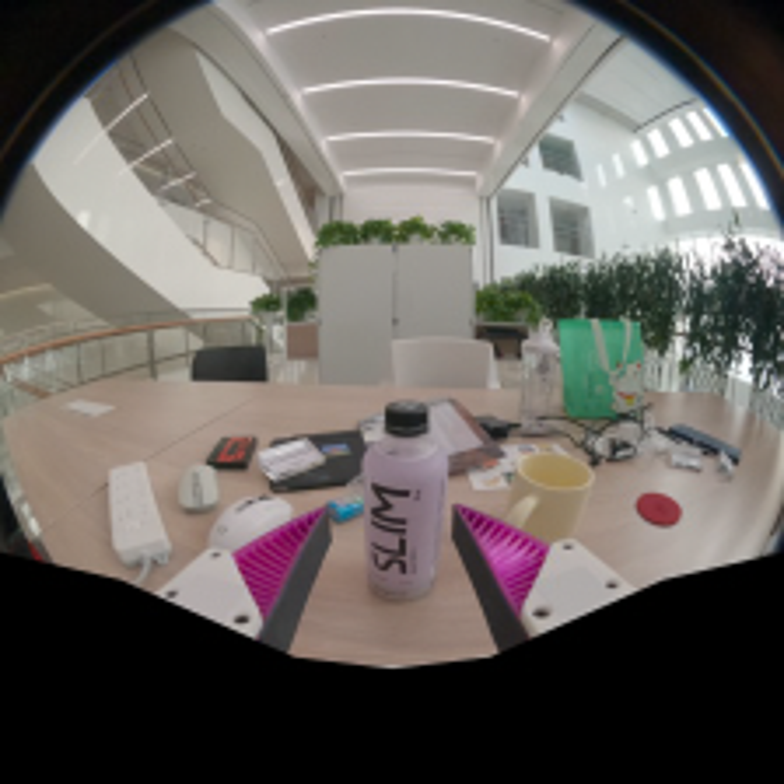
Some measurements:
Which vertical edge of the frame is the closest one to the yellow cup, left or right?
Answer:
Right.
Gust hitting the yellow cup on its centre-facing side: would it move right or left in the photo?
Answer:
Right.
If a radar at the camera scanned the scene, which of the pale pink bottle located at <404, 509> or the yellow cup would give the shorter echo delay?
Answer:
The pale pink bottle.
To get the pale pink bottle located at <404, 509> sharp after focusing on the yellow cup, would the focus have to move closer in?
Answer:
Yes.
